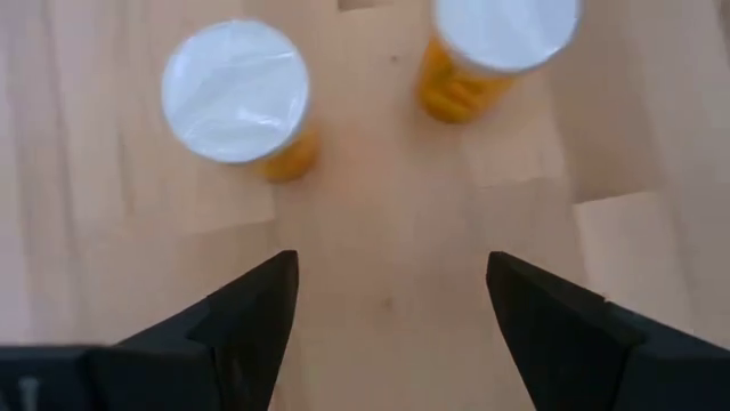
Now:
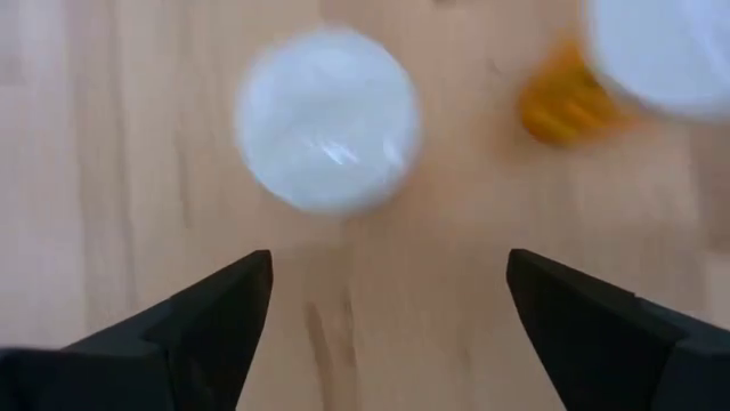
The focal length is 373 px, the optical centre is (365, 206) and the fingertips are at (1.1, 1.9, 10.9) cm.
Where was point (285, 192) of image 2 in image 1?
[208, 150]
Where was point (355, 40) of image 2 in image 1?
[261, 28]
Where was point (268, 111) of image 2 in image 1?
[190, 86]
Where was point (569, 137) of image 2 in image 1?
[461, 114]
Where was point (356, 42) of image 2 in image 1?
[261, 29]
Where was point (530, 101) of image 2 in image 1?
[425, 86]
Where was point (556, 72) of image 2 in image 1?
[433, 57]
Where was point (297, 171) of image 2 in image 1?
[217, 134]
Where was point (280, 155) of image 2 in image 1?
[203, 121]
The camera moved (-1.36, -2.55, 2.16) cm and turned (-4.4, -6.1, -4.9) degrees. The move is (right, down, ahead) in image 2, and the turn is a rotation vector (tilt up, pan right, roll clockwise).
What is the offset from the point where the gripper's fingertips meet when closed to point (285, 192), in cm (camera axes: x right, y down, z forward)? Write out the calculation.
In image 1: (208, 150)
Lens distortion: small
Without the rotation = (208, 150) rotated by (4.4, 6.1, 4.9) degrees = (257, 112)
Disparity in y = 112 − 192 = -80 px
Pixels from centre = 112 − 206 = -94 px
Depth = (focal length × move down − pixels from centre × move ahead) ÷ disparity = (373 × (-2.55) − (-94) × 2.16) ÷ (-80) = (-951.15 − (-203.04)) ÷ (-80) = -748.11 ÷ (-80) = 9.4 cm
Right of the camera = (x − centre x) × depth ÷ focal length = (285 − 365) × 9.4 ÷ 373 = -2.0 cm
Down from the camera = (y − centre y) × depth ÷ focal length = (192 − 206) × 9.4 ÷ 373 = -0.4 cm
From the fingertips = (right, down, depth) − fingertips = (-2.0, -0.4, 9.4) − (1.1, 1.9, 10.9) = (-3.1, -2.3, -1.5) cm
Is that point where the fingertips would close? no
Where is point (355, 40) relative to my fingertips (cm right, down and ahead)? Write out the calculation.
In image 1: (261, 28)
Lens distortion: small
Without the rotation = (261, 28) rotated by (4.4, 6.1, 4.9) degrees = (316, -11)
Disparity in y = -11 − 40 = -51 px
Pixels from centre = -11 − 206 = -217 px
Depth = (focal length × move down − pixels from centre × move ahead) ÷ disparity = (373 × (-2.55) − (-217) × 2.16) ÷ (-51) = (-951.15 − (-468.72)) ÷ (-51) = -482.43 ÷ (-51) = 9.5 cm
Right of the camera = (x − centre x) × depth ÷ focal length = (355 − 365) × 9.5 ÷ 373 = -0.3 cm
Down from the camera = (y − centre y) × depth ÷ focal length = (40 − 206) × 9.5 ÷ 373 = -4.2 cm
From the fingertips = (right, down, depth) − fingertips = (-0.3, -4.2, 9.5) − (1.1, 1.9, 10.9) = (-1.4, -6.1, -1.4) cm
Is that point where the fingertips would close? no
